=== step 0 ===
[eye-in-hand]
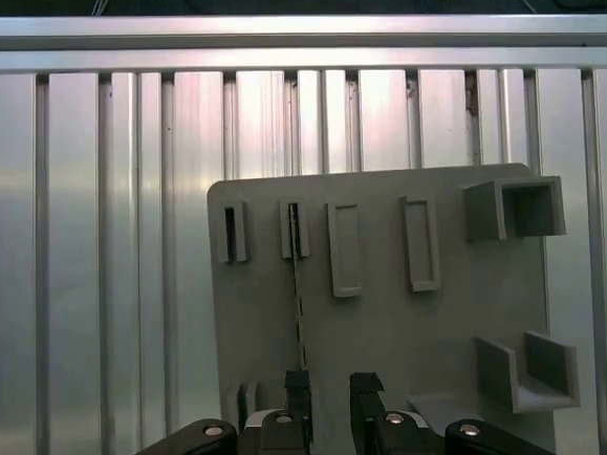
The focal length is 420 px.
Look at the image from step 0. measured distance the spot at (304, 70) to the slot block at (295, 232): 108 mm
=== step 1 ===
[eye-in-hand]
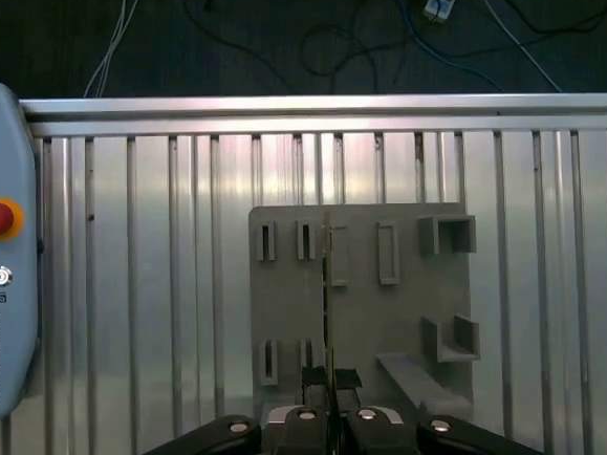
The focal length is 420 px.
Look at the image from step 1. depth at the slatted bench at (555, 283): 407 mm
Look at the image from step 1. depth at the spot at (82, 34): 1230 mm
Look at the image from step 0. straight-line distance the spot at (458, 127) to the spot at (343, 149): 78 mm
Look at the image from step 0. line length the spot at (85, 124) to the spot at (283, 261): 154 mm
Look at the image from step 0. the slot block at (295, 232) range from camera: 245 mm
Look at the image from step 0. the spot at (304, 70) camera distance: 271 mm
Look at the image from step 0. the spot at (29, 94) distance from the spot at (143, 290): 145 mm
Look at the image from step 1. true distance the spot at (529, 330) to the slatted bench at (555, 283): 53 mm
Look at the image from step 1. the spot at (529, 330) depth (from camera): 404 mm
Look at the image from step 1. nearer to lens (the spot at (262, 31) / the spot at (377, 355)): the spot at (377, 355)
